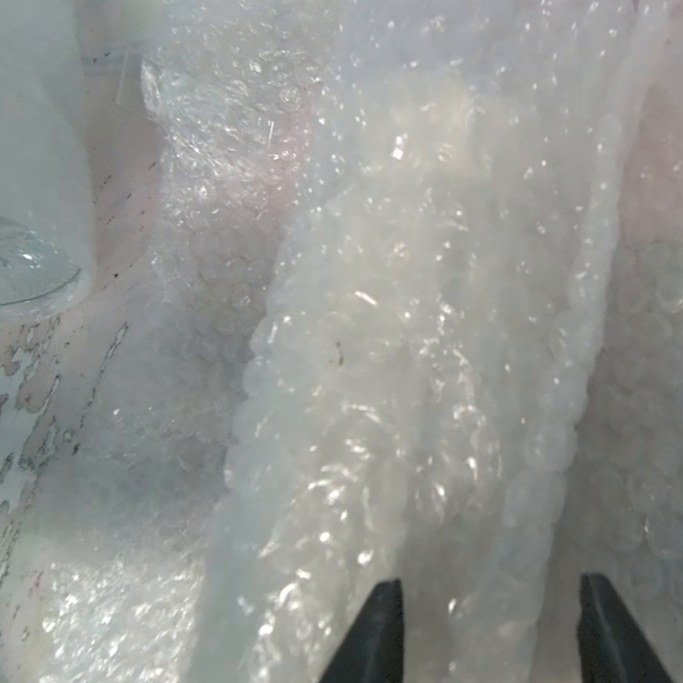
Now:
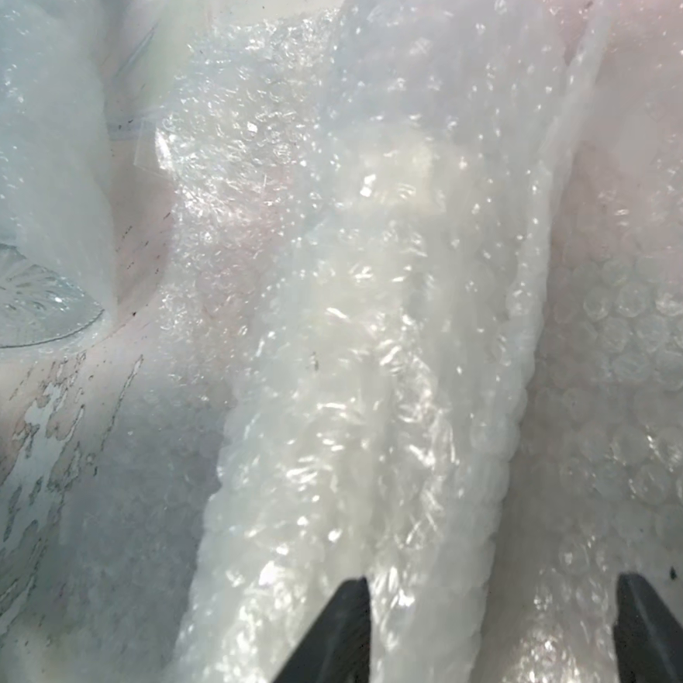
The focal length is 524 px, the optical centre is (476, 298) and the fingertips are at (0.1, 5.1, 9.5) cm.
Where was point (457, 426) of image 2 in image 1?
[506, 434]
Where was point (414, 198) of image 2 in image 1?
[454, 160]
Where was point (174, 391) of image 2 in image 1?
[165, 365]
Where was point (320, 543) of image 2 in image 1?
[348, 566]
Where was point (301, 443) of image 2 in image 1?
[324, 450]
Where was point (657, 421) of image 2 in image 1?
out of view
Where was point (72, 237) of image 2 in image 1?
[43, 185]
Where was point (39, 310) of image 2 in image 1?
[6, 267]
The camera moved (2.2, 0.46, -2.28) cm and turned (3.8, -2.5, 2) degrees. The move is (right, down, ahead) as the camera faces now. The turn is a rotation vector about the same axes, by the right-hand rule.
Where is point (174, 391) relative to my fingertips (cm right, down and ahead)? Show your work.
Same point in image 1: (165, 365)
Lens distortion: small
With the camera's turn undone = (165, 365) rotated by (-3.8, 2.5, -2) degrees = (195, 409)
Disparity in x = 195 - 174 = 21 px
Pixels from centre = 195 - 476 = -281 px
Depth = (focal length * move right - pixels from centre * move ahead) / disparity = (524 * 2.2 - (-281) * (-2.28)) / 21 = (1152.8 - 640.68) / 21 = 512.12 / 21 = 24.4 cm
Right of the camera ≈ -14.1 cm
Down from the camera ≈ 4.0 cm
From the fingertips = (right, down, depth) - fingertips = (-14.1, 4.0, 24.4) - (0.1, 5.1, 9.5) = (-14.2, -1.1, 14.9) cm
Between the fingers? no
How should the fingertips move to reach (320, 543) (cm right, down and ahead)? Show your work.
Same point in image 1: (348, 566)
Lens distortion: small
With the camera's turn undone = (348, 566) rotated by (-3.8, 2.5, -2) degrees = (378, 613)
Disparity in y = 613 - 543 = 70 px
Pixels from centre = 613 - 298 = 315 px
Depth = (focal length * move down - pixels from centre * move ahead) / disparity = (524 * 0.46 - 315 * (-2.28)) / 70 = (241.04 - (-718.2)) / 70 = 959.24 / 70 = 13.7 cm
Right of the camera ≈ -4.1 cm
Down from the camera ≈ 6.0 cm
From the fingertips = (right, down, depth) - fingertips = (-4.1, 6.0, 13.7) - (0.1, 5.1, 9.5) = (-4.2, 0.9, 4.2) cm
Between the fingers? no
